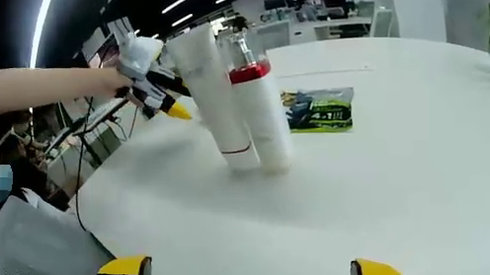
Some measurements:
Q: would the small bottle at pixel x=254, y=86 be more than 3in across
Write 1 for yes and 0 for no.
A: 0
